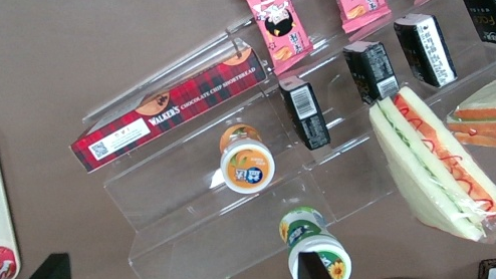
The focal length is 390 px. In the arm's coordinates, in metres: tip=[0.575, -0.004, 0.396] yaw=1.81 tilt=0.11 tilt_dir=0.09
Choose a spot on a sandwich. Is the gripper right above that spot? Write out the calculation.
Sandwich: at (450, 193)
Where the gripper would land: (208, 109)
Offset right in the picture ~ 0.215 m
Offset up in the picture ~ -0.056 m
Picture right, in the arm's axes = (cos(yaw), sin(yaw)) = (cos(1.81), sin(1.81)) = (-0.237, 0.972)
Picture up, in the arm's axes = (-sin(yaw), cos(yaw)) = (-0.972, -0.237)
Move = offset right * picture right + offset up * picture up = 0.215 * (-0.237, 0.972) + (-0.056) * (-0.972, -0.237) = (0.003, 0.222) m
New position = tip + move = (0.575, -0.004) + (0.003, 0.222) = (0.578, 0.218) m
Length of the move = sqrt(0.003**2 + 0.222**2) = 0.222 m
Lined up (within 0.02 m)? 0.222 >= 0.02, so no
